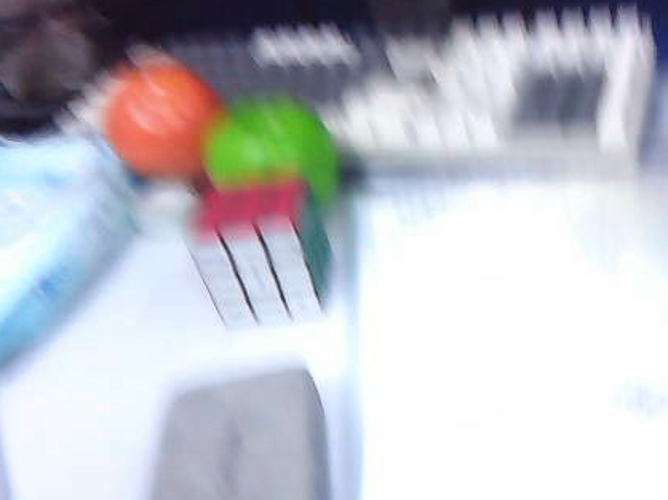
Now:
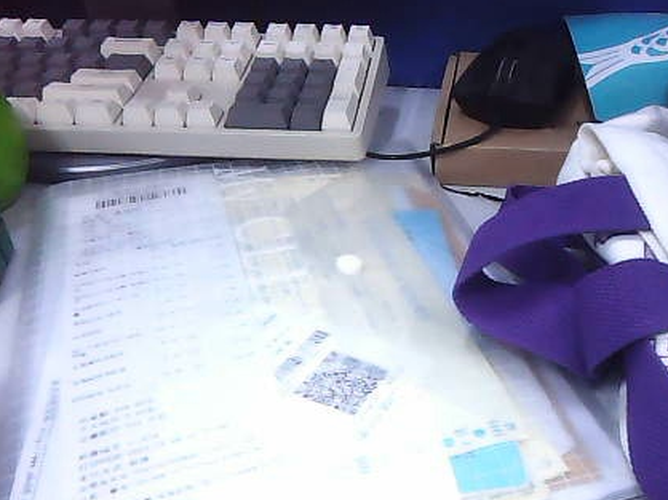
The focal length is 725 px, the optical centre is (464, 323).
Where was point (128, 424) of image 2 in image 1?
[453, 430]
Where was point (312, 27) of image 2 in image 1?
[581, 30]
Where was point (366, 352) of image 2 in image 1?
[659, 373]
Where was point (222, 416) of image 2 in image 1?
[532, 429]
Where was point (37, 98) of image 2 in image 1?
[345, 119]
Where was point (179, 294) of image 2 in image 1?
[479, 307]
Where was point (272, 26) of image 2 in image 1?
[543, 32]
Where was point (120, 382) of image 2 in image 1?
[441, 390]
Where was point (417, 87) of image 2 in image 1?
out of view
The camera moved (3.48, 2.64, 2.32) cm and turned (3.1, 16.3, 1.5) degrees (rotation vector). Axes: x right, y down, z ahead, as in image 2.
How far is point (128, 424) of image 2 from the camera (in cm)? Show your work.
Match in image 1: (453, 430)
Lens distortion: small
Without the rotation = (453, 430) rotated by (-3.1, -16.3, -1.5) degrees = (242, 480)
Parallax in x = 242 - 128 = 114 px
Pixels from centre = 242 - 464 = -222 px
Depth = (focal length * move right - pixels from centre * move ahead) / parallax = (725 * 3.48 - (-222) * 2.32) / 114 = (2523 - (-515.04)) / 114 = 3038.04 / 114 = 26.6 cm
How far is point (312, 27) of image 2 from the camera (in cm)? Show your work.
Match in image 1: (581, 30)
Lens distortion: small
Without the rotation = (581, 30) rotated by (-3.1, -16.3, -1.5) degrees = (366, 76)
Parallax in x = 366 - 312 = 54 px
Pixels from centre = 366 - 464 = -98 px
Depth = (focal length * move right - pixels from centre * move ahead) / parallax = (725 * 3.48 - (-98) * 2.32) / 54 = (2523 - (-227.36)) / 54 = 2750.36 / 54 = 50.9 cm
